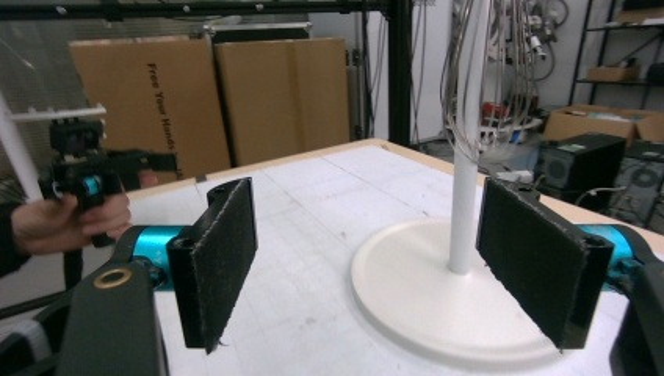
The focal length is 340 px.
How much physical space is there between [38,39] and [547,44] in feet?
12.50

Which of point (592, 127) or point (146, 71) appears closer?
point (146, 71)

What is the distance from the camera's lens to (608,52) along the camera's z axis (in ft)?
7.95

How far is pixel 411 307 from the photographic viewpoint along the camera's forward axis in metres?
0.28

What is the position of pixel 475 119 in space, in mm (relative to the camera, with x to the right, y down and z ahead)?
(114, -54, 269)

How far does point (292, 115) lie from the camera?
213.4 cm

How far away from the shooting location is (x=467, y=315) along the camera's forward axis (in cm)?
26.4

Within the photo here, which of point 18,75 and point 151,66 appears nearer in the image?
point 151,66

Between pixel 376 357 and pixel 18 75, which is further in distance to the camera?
pixel 18 75

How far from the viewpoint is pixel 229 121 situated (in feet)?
6.84

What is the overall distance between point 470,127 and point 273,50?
190.3 cm

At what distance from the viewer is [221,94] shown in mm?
2066

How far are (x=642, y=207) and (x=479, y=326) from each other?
5.354 ft

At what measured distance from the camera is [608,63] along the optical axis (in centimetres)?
243.4

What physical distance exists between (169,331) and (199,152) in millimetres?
1918

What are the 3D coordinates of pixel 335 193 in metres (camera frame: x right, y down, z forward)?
(0.007, 0.009, 0.542)

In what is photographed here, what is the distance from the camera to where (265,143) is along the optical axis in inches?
83.28
